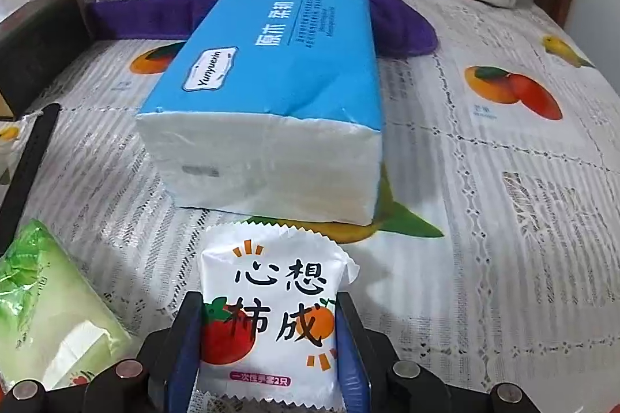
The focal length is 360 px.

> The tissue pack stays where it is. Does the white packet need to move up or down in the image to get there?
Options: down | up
up
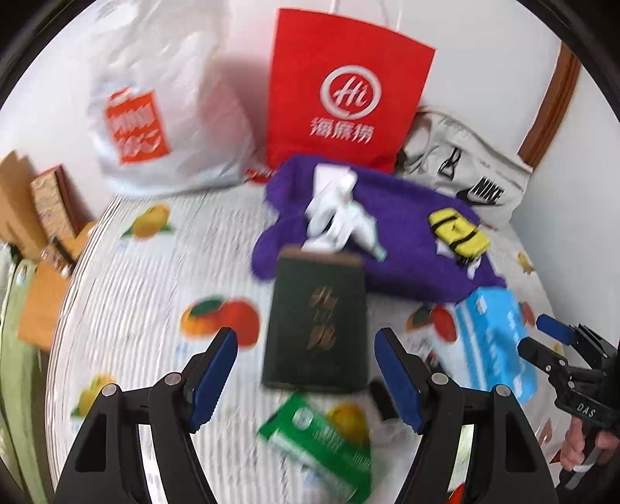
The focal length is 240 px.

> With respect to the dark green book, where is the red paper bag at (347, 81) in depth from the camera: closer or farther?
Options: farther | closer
farther
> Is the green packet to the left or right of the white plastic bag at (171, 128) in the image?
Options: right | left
right
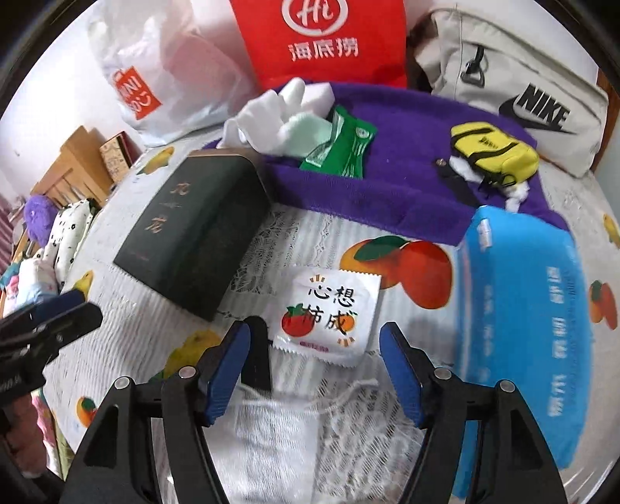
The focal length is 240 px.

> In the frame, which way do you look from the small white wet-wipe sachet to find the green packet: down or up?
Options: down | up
up
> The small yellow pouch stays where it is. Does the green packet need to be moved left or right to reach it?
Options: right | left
right
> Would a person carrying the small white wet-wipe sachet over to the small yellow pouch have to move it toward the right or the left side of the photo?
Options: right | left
right
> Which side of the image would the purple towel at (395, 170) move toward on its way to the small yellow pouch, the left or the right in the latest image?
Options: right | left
right
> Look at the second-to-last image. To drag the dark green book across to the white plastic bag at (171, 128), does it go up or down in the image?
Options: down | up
up
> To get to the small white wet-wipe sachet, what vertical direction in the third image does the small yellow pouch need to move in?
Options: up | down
down
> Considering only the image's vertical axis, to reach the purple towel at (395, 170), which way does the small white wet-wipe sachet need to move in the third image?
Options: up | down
up
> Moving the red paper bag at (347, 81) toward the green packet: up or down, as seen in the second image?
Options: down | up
down
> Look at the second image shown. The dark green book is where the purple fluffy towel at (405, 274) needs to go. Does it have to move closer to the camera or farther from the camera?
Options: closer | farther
closer
